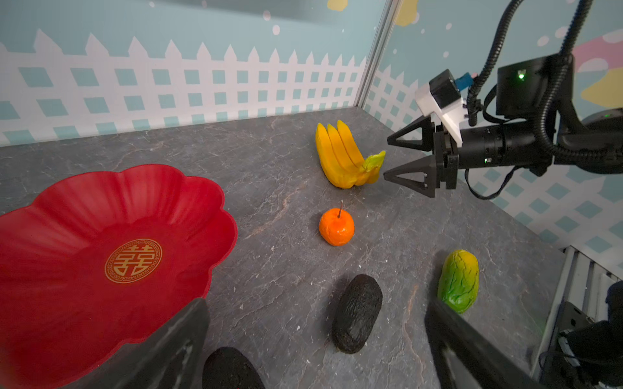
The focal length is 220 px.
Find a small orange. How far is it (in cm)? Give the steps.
Location: (336, 227)
Edge pixels: (324, 213), (350, 239)
Size in pixels = sqrt((350 - 324)**2 + (239 - 213)**2) = 37 px
Actual size ~ 5.8 cm
Depth = focal length * actual size / size in pixels = 220 * 5.8 / 37 = 34.5 cm
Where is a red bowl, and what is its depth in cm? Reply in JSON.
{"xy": [115, 246], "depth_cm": 29.1}
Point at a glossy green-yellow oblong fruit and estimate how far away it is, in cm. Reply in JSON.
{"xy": [457, 290], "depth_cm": 32.1}
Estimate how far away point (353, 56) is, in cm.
74.9
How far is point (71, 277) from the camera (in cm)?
25.6
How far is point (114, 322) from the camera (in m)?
0.234
